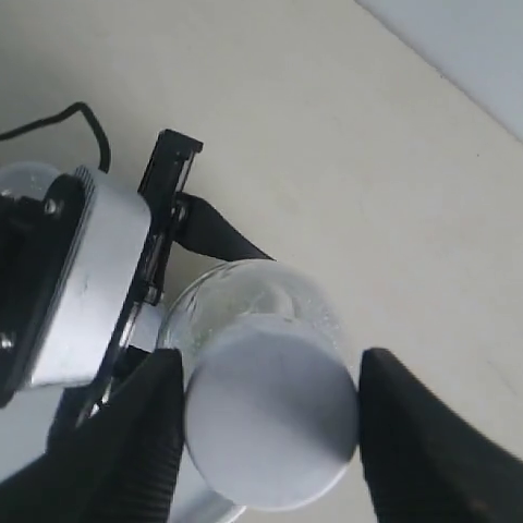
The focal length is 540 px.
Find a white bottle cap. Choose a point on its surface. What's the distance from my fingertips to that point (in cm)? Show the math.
Where the fingertips would meet: at (273, 391), depth ≈ 12.0 cm
White bottle cap: at (286, 420), depth ≈ 8.7 cm
Forward = object depth - fingertip depth = 8.7 - 12.0 = -3.3 cm
Right of the fingertips ≈ 0.2 cm
Down from the fingertips ≈ -0.5 cm
Total distance = √(forward² + right² + down²) = √((-3.3)² + 0.2² + (-0.5)²) = 3.3 cm
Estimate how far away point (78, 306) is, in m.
0.162
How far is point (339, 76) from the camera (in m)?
0.382
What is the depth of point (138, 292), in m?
0.218
